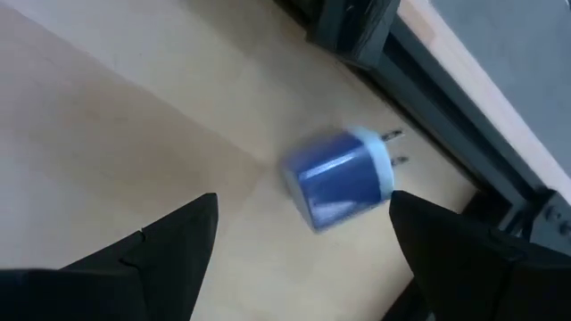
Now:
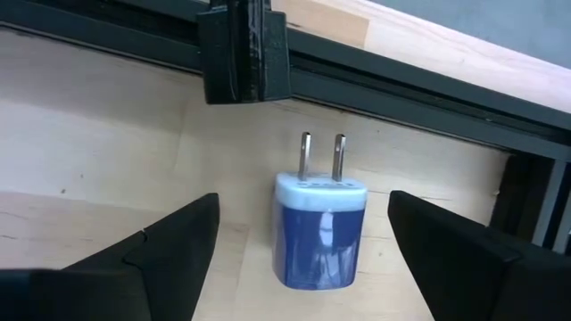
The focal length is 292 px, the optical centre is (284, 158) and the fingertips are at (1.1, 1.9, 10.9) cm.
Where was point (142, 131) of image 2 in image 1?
[216, 37]
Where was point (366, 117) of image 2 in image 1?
[399, 114]
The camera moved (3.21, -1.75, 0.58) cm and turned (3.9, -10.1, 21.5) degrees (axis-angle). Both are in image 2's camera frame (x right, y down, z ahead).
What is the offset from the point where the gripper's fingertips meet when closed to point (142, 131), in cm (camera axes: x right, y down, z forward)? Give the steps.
Match in image 1: (216, 37)
Lens distortion: small
Corrected for the turn = (216, 37) rotated by (-3.9, 10.1, -21.5) degrees = (235, 85)
Parallax in x = 235 - 142 = 93 px
Pixels from centre = 235 - 284 = -49 px
Depth = (focal length * move right - pixels from centre * move ahead) / parallax = (292 * 3.21 - (-49) * 0.58) / 93 = (937.32 - (-28.42)) / 93 = 965.74 / 93 = 10.4 cm
Right of the camera = (x - centre x) * depth / focal length = (142 - 284) * 10.4 / 292 = -5.1 cm
Down from the camera = (y - centre y) * depth / focal length = (131 - 158) * 10.4 / 292 = -1.0 cm
From the fingertips = (right, down, depth) - fingertips = (-5.1, -1.0, 10.4) - (1.1, 1.9, 10.9) = (-6.2, -2.9, -0.5) cm
Between the fingers? no
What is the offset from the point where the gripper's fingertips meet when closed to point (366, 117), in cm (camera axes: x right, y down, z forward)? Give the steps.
Match in image 1: (399, 114)
Lens distortion: small
Corrected for the turn = (399, 114) rotated by (-3.9, 10.1, -21.5) degrees = (437, 79)
Parallax in x = 437 - 366 = 71 px
Pixels from centre = 437 - 284 = 153 px
Depth = (focal length * move right - pixels from centre * move ahead) / parallax = (292 * 3.21 - 153 * 0.58) / 71 = (937.32 - 88.74) / 71 = 848.58 / 71 = 12.0 cm
Right of the camera = (x - centre x) * depth / focal length = (366 - 284) * 12.0 / 292 = 3.4 cm
Down from the camera = (y - centre y) * depth / focal length = (117 - 158) * 12.0 / 292 = -1.7 cm
From the fingertips = (right, down, depth) - fingertips = (3.4, -1.7, 12.0) - (1.1, 1.9, 10.9) = (2.3, -3.6, 1.1) cm
Between the fingers? no
